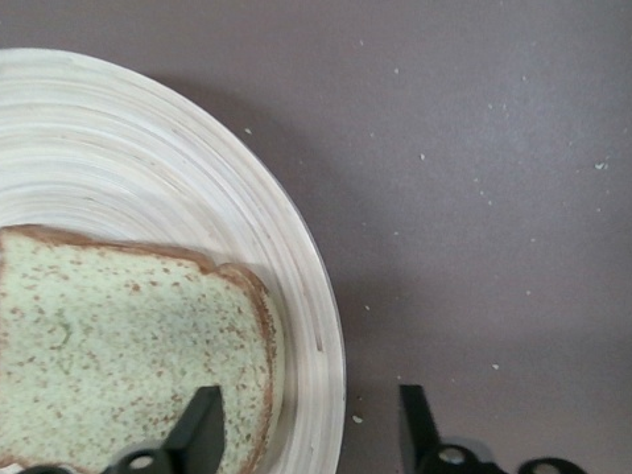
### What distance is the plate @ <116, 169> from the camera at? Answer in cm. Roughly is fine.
24 cm

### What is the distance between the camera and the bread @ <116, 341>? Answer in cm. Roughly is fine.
23 cm

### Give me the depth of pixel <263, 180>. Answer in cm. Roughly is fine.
21 cm

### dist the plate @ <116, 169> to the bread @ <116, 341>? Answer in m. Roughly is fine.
0.08 m

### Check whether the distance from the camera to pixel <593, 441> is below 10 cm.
no

